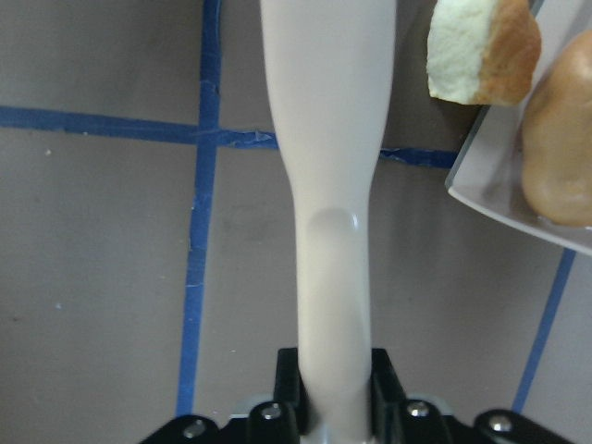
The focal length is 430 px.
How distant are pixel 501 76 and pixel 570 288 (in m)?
0.166

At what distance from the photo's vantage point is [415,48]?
227 millimetres

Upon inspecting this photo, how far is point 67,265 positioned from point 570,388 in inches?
13.81

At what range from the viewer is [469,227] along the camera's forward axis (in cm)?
26.3

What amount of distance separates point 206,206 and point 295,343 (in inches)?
4.01

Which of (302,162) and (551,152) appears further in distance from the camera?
(551,152)

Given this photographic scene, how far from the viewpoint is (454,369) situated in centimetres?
29.3

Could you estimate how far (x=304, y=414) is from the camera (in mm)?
135

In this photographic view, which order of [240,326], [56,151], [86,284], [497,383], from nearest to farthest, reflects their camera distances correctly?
[56,151]
[86,284]
[240,326]
[497,383]

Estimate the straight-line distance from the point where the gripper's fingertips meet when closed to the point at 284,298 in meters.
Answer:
0.098

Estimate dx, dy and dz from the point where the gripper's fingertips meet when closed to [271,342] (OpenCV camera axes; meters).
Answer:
(-0.029, 0.015, 0.102)

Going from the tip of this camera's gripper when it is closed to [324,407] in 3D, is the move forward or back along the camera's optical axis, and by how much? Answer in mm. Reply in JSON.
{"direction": "back", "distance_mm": 25}

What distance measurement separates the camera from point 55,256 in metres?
0.225

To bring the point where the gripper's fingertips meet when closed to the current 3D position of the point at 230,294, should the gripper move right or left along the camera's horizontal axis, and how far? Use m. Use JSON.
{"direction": "left", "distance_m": 0.052}

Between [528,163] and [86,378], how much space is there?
0.903 ft

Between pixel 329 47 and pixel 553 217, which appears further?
pixel 553 217

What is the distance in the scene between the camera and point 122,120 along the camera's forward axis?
0.212 metres

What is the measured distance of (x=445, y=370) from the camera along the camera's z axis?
29.2 centimetres

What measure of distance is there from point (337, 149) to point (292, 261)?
0.425 feet

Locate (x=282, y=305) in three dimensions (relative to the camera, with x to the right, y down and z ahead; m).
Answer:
(-0.010, 0.049, 0.256)

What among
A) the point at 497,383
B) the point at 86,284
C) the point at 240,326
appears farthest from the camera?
the point at 497,383

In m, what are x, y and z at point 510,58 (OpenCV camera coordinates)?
(0.100, -0.078, 0.203)

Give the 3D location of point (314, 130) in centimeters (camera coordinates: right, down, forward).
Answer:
(0.5, -2.8, 12.8)

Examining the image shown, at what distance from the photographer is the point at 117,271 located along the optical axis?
23.3 cm

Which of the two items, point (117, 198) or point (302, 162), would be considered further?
point (117, 198)

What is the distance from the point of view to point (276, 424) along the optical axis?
0.109m

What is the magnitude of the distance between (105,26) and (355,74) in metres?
0.139
